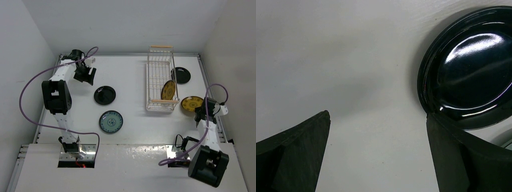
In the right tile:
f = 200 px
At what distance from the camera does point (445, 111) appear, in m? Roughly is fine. Approximately 0.24 meters.
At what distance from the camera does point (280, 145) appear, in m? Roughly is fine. Approximately 0.08 meters.
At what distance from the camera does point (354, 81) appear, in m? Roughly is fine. Approximately 0.23 meters.
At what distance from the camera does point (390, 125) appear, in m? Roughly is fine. Approximately 0.27 meters.
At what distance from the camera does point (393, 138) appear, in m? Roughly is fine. Approximately 0.28 meters.
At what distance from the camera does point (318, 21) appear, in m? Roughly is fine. Approximately 0.19 meters.
